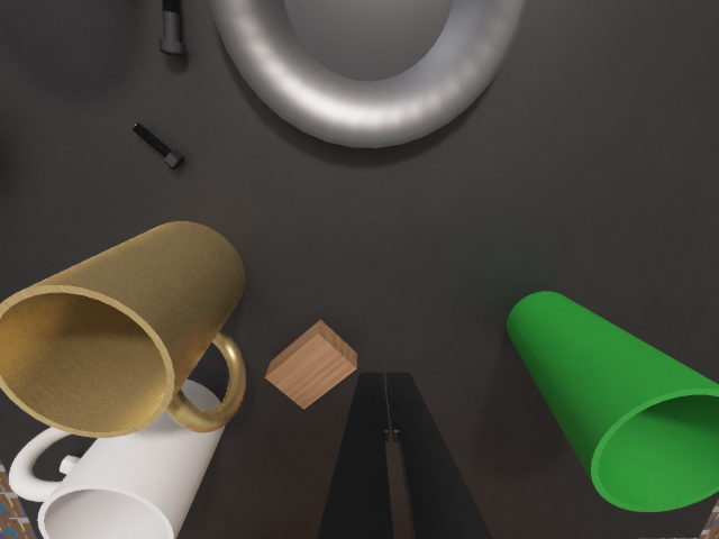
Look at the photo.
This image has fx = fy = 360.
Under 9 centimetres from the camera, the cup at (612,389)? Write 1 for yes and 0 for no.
0
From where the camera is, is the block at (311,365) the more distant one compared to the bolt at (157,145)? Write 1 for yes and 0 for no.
1
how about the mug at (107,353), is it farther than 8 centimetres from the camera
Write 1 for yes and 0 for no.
1
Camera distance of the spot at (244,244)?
about 22.7 centimetres
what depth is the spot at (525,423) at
about 28.3 centimetres
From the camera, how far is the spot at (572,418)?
about 16.2 centimetres
